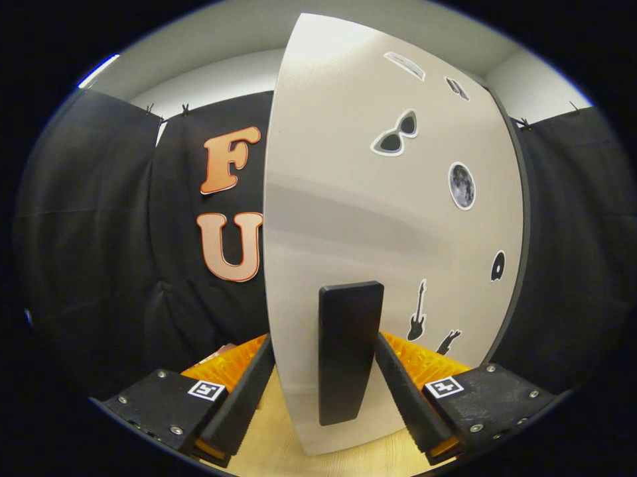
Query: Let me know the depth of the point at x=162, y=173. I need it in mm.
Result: 804 mm
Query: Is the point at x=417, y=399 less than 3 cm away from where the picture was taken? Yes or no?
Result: no
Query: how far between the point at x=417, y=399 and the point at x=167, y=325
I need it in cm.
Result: 107.2 cm
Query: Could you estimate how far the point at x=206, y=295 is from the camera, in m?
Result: 0.761 m
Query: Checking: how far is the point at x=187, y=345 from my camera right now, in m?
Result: 0.774 m
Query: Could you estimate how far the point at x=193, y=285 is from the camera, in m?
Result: 0.774 m
